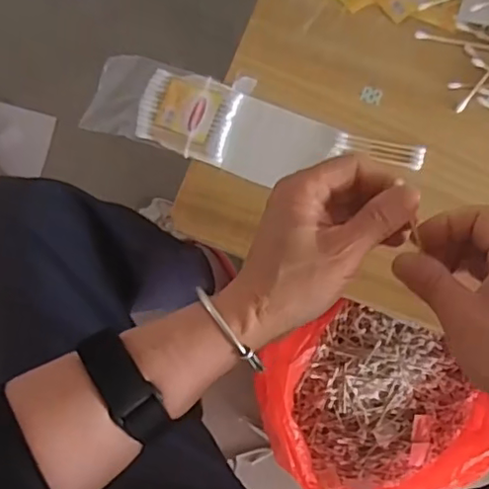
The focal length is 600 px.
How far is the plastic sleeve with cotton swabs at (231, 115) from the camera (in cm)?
49.2
